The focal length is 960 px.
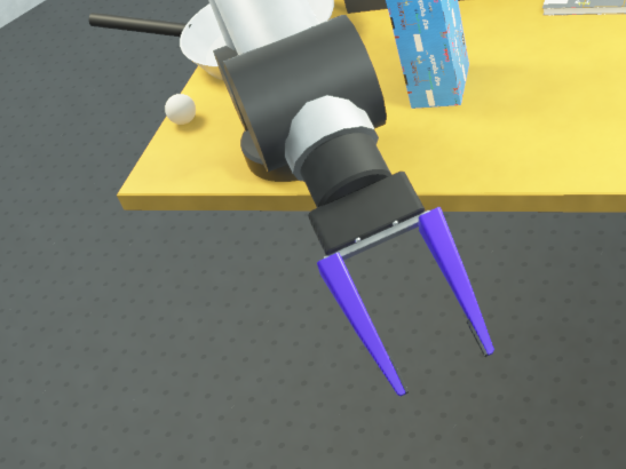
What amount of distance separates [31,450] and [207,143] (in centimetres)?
122.2

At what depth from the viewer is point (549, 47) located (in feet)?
4.17

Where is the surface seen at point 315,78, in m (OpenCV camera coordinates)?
(0.002, -0.132, 0.809)

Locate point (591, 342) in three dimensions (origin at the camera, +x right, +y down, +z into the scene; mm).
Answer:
(594, 231, 2042)

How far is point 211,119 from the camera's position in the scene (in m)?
1.35

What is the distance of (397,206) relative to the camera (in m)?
0.79

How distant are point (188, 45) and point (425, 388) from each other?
38.20 inches

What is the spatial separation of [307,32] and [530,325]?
4.679 feet

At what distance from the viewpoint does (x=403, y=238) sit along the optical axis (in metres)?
2.43

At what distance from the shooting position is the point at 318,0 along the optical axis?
4.838 ft

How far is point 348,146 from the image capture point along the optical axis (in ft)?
2.61

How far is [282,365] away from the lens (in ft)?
7.30

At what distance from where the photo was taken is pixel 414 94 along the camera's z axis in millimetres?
1232

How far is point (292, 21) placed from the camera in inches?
33.70

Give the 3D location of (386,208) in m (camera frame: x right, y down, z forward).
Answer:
(0.061, -0.021, 0.793)
